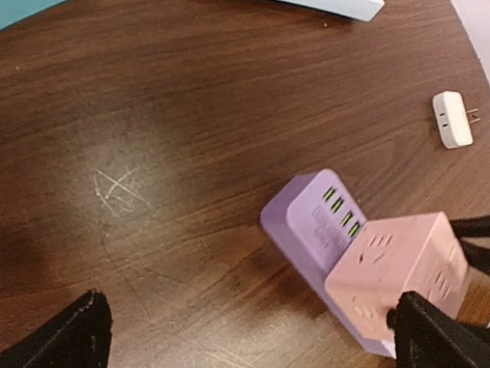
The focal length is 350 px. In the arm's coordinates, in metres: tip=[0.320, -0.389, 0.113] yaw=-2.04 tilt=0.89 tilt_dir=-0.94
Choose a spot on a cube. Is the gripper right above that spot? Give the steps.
Cube: pixel (398, 256)
Where the gripper would land: (161, 283)
Gap right in the image ~ 0.103 m
Gap up in the image ~ 0.014 m
Image right, in the arm's axes = (cos(yaw), sin(yaw)) = (cos(-2.04), sin(-2.04)) = (-0.452, -0.892)
Image up, in the arm's axes = (-sin(yaw), cos(yaw)) = (0.892, -0.452)
Move = gap right * image right + gap up * image up = 0.103 * (-0.452, -0.892) + 0.014 * (0.892, -0.452) = (-0.034, -0.098) m
Goal = tip + move = (0.320, -0.389) + (-0.034, -0.098) = (0.286, -0.487) m
Length of the move = sqrt((-0.034)**2 + (-0.098)**2) = 0.104 m
Lined up (within 0.02 m)? 0.104 >= 0.02, so no
